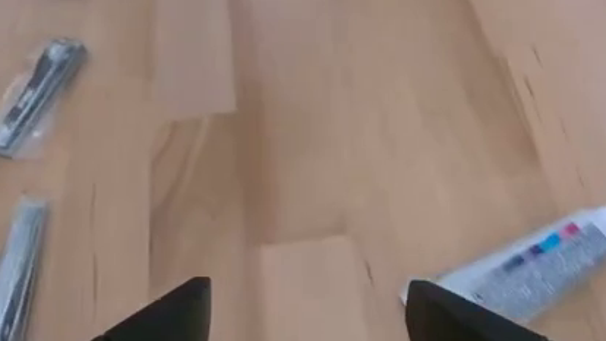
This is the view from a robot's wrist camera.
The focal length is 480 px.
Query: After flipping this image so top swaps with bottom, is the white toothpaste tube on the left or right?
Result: right
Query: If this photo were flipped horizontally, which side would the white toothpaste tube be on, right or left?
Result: left
